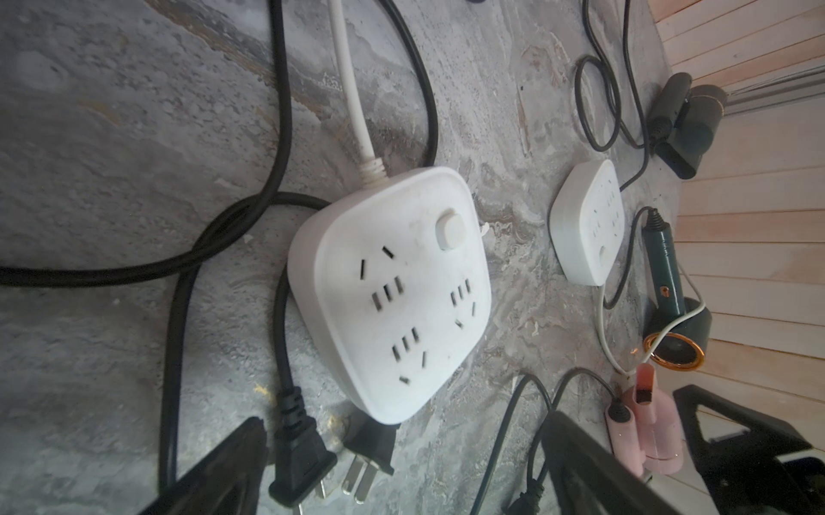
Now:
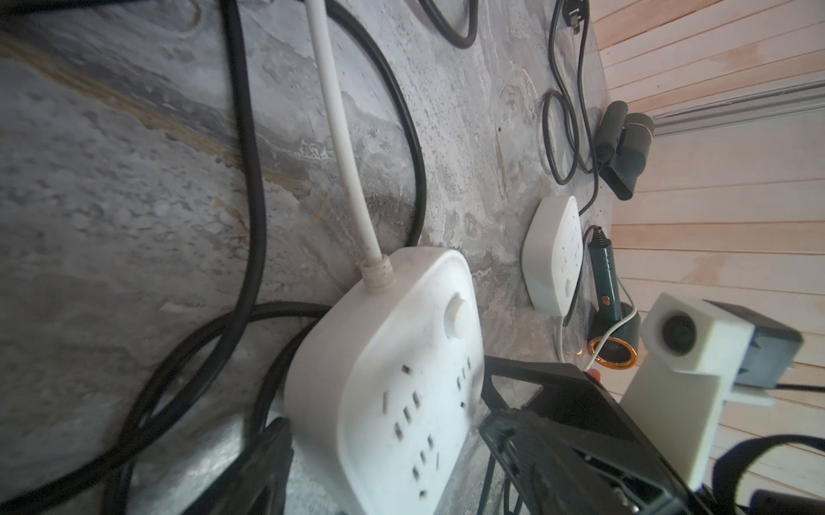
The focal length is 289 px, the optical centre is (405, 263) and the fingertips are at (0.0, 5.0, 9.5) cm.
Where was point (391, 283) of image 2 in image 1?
[381, 180]
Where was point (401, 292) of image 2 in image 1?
[387, 185]
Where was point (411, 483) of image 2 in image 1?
[390, 359]
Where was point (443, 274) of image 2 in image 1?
[435, 184]
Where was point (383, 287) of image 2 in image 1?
[373, 183]
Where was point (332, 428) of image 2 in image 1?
[311, 264]
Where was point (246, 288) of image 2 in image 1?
[273, 174]
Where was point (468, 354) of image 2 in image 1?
[466, 275]
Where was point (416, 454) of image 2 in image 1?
[396, 335]
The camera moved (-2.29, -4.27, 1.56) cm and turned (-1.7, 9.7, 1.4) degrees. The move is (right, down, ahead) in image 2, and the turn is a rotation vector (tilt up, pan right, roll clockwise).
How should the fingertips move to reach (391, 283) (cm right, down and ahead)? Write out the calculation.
Same point in image 1: (381, 180)
Lens distortion: small
With the camera's turn undone = (381, 180) rotated by (1.7, -9.7, -1.4) degrees = (328, 169)
Parallax in y = 169 − 283 = -114 px
Pixels from centre = 169 − 263 = -94 px
Depth = (focal length × move down − pixels from centre × move ahead) / parallax = (289 × (-4.27) − (-94) × 1.56) / (-114) = (-1234.03 − (-146.64)) / (-114) = -1087.39 / (-114) = 9.5 cm
Right of the camera = (x − centre x) × depth / focal length = (391 − 405) × 9.5 / 289 = -0.5 cm
Down from the camera = (y − centre y) × depth / focal length = (283 − 263) × 9.5 / 289 = 0.7 cm
Offset = (right, down, depth) − fingertips = (-0.5, 0.7, 9.5) − (0.0, 5.0, 9.5) = (-0.5, -4.3, 0.0) cm
Is that point where the fingertips would close? no
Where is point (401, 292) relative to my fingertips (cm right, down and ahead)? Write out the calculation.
Same point in image 1: (387, 185)
Lens distortion: small
With the camera's turn undone = (387, 185) rotated by (1.7, -9.7, -1.4) degrees = (334, 175)
Parallax in y = 175 − 292 = -117 px
Pixels from centre = 175 − 263 = -88 px
Depth = (focal length × move down − pixels from centre × move ahead) / parallax = (289 × (-4.27) − (-88) × 1.56) / (-117) = (-1234.03 − (-137.28)) / (-117) = -1096.75 / (-117) = 9.4 cm
Right of the camera = (x − centre x) × depth / focal length = (401 − 405) × 9.4 / 289 = -0.1 cm
Down from the camera = (y − centre y) × depth / focal length = (292 − 263) × 9.4 / 289 = 0.9 cm
Offset = (right, down, depth) − fingertips = (-0.1, 0.9, 9.4) − (0.0, 5.0, 9.5) = (-0.1, -4.1, -0.1) cm
Is that point where the fingertips would close? no
